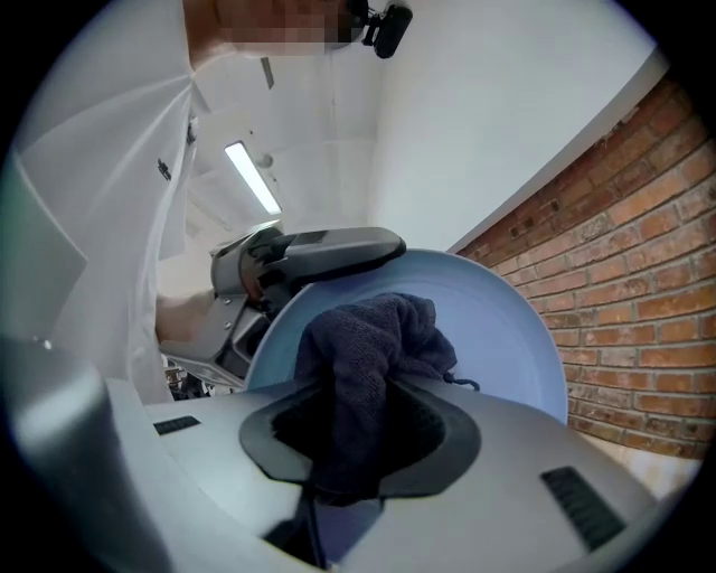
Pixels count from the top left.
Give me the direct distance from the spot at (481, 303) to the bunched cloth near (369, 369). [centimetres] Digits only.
12.9

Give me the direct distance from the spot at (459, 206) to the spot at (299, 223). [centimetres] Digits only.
293.2

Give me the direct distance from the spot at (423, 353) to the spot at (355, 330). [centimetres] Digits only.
6.0

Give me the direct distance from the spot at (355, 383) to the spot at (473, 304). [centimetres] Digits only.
13.4

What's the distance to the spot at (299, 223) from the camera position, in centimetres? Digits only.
299.3

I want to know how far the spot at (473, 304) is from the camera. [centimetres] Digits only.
14.6

